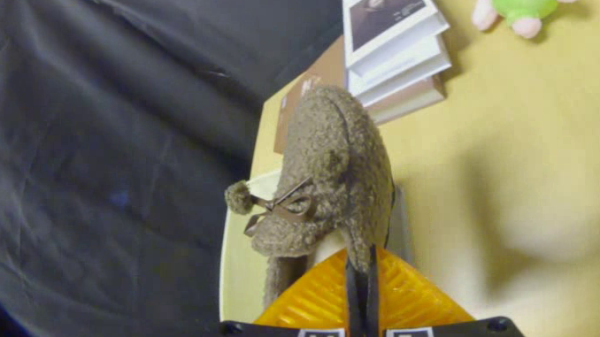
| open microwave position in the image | No open microwave in view. |
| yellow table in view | Yes. |
